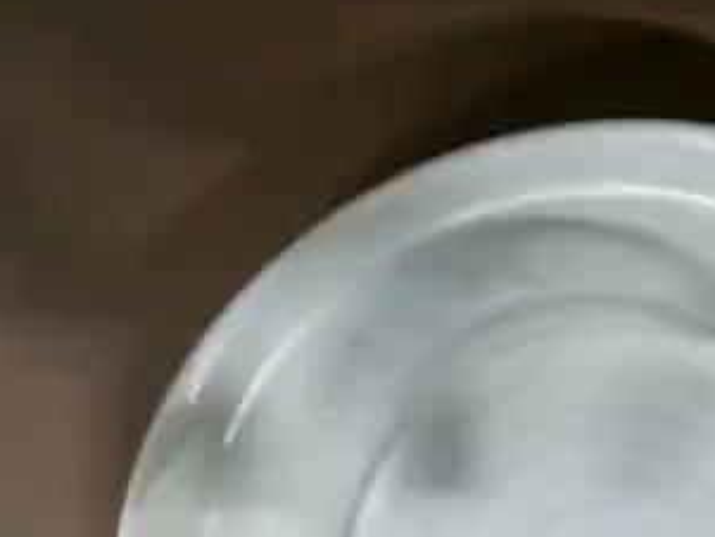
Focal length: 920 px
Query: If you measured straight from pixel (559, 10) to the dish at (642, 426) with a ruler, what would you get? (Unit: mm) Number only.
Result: 82
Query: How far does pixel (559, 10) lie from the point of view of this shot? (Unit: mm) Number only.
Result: 168
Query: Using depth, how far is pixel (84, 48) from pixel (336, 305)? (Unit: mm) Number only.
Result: 63
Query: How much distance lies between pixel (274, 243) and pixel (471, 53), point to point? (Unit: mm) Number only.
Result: 51
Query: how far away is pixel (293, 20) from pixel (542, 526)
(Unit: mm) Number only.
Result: 109
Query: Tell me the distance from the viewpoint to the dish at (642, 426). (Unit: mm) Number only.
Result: 177
